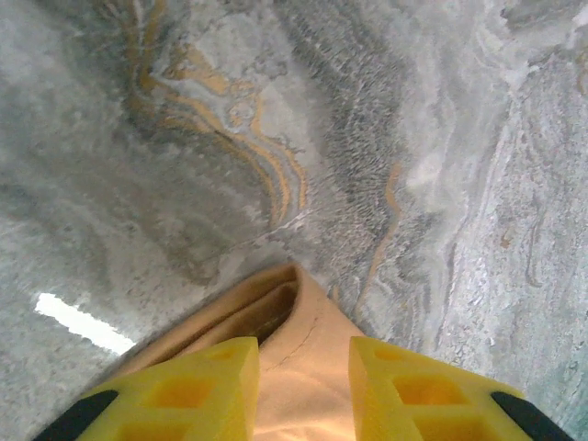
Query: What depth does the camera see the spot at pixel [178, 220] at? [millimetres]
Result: ~90 millimetres
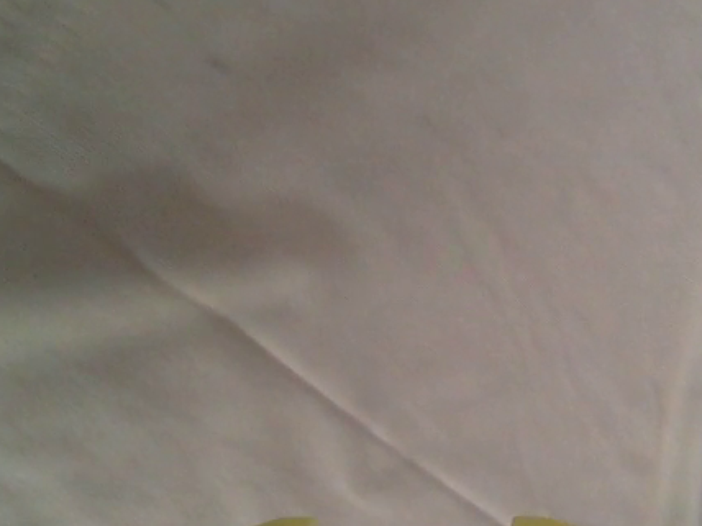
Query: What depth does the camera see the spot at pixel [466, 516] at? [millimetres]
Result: ~160 millimetres
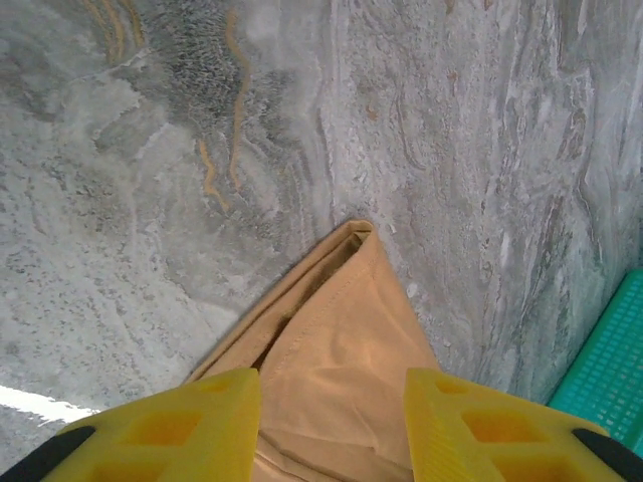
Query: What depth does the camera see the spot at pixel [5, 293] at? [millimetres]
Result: ~119 millimetres
